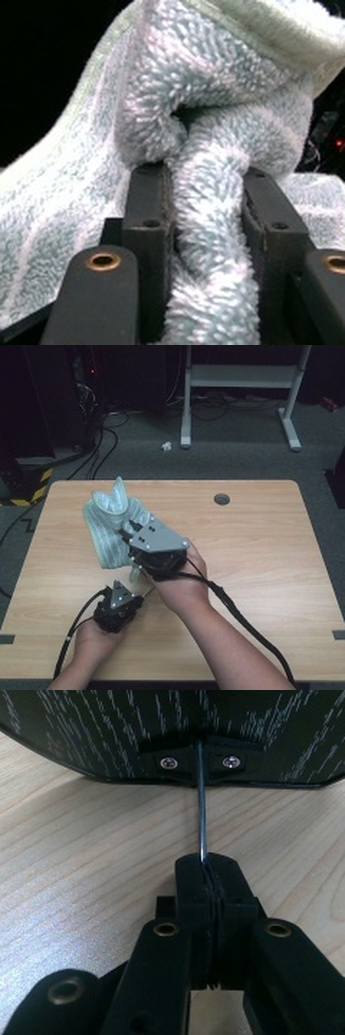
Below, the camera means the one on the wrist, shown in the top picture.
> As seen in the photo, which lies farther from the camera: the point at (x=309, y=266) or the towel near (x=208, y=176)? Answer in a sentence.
It's the towel near (x=208, y=176).
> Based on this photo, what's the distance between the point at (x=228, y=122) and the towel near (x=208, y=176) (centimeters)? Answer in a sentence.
My estimate is 1.5 cm.
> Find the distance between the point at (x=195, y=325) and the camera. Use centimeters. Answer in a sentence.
Its depth is about 7.7 cm.
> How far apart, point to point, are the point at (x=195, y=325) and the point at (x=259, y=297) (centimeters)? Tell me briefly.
Roughly 1.4 cm in a straight line.
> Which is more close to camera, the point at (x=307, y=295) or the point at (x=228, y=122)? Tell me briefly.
The point at (x=307, y=295), I think.
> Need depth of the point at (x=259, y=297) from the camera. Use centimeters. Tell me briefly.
Estimated at 8.2 cm.
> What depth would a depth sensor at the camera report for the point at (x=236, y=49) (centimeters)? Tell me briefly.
About 9.4 cm from the camera.
